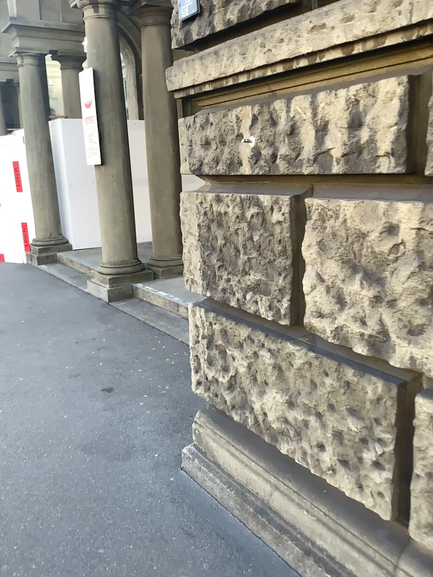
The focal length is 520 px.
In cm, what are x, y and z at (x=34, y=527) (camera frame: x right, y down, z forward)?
(-78, 103, 223)

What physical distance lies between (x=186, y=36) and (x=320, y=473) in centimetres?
172

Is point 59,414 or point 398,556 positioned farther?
point 59,414

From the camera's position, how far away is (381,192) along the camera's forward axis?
57.6 inches

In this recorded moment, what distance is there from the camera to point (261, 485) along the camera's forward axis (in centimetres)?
210

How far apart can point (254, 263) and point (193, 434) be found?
106 cm

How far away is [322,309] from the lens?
5.42 feet

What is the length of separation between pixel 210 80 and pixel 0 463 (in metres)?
2.21

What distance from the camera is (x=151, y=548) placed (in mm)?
2058

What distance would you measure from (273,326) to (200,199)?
0.64 m

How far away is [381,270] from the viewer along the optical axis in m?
1.42

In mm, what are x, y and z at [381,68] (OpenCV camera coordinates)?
(440, -588, 1376)

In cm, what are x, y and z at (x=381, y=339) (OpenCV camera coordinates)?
(46, 14, 146)

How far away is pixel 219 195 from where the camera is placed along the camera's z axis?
2054 millimetres

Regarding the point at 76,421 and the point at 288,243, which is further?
the point at 76,421

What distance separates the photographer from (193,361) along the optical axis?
239 centimetres

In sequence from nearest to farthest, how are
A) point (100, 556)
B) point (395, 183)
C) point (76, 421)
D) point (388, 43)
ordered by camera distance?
point (388, 43)
point (395, 183)
point (100, 556)
point (76, 421)

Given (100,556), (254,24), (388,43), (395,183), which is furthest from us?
(100,556)

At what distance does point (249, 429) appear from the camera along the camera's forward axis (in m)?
2.19

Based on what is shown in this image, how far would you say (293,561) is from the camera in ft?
6.28

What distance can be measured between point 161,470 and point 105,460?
32cm

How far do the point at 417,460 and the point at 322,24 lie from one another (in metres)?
1.24
